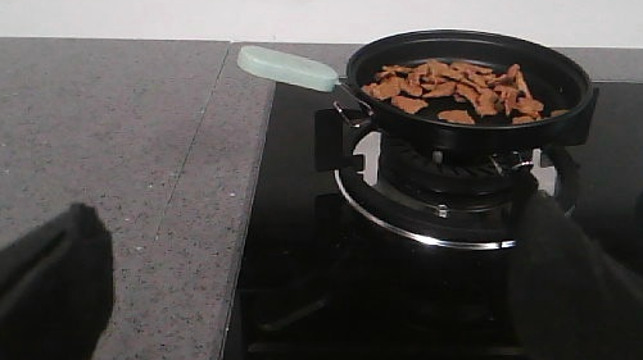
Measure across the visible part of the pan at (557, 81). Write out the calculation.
True size ≈ 19.4 cm
Edge pixels: (286, 82), (595, 102)
Size in the image = √((595 - 286)² + (102 - 82)²) = 310 px
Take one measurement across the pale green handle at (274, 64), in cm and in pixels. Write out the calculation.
True size ≈ 6.5 cm
Edge pixels: (238, 56), (339, 80)
Size in the image = √((339 - 238)² + (80 - 56)²) = 104 px
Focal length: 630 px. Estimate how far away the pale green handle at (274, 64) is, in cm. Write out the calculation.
Depth = focal length × true size / size in the image = 630 × 6.5 / 104 = 39.4 cm
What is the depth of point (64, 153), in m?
0.503
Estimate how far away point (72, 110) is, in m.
0.564
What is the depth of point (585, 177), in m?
0.483
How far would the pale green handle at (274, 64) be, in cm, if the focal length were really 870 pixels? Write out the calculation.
Depth = focal length × true size / size in the image = 870 × 6.5 / 104 = 54.4 cm
